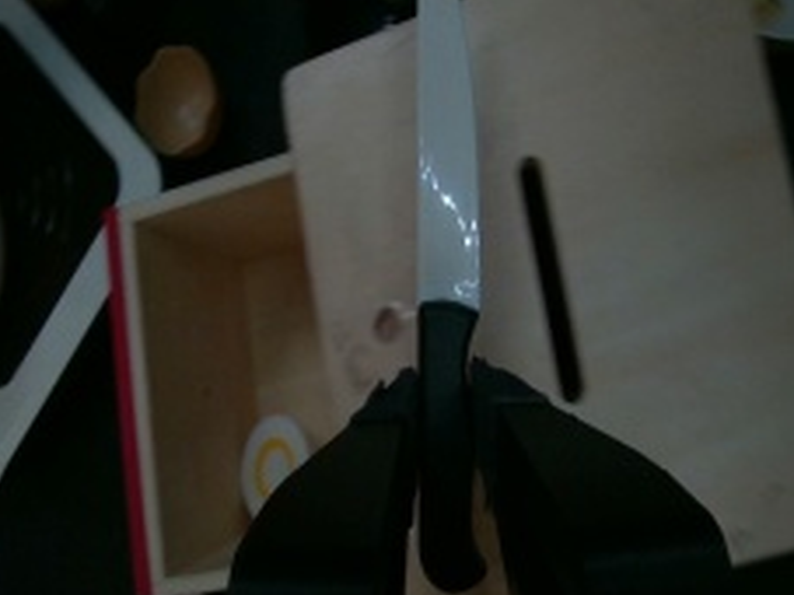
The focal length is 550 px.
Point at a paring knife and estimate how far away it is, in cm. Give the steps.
Pixel: (449, 232)
Edge pixels: (423, 248), (479, 247)
Apparent span = sqrt((479 - 423)^2 + (248 - 247)^2) = 56 px
Actual span ≈ 1.3 cm
Depth = focal length * actual span / apparent span = 550 * 1.3 / 56 = 12.8 cm
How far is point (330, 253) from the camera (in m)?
0.185
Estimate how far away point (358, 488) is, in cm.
8.9
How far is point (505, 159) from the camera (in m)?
0.176
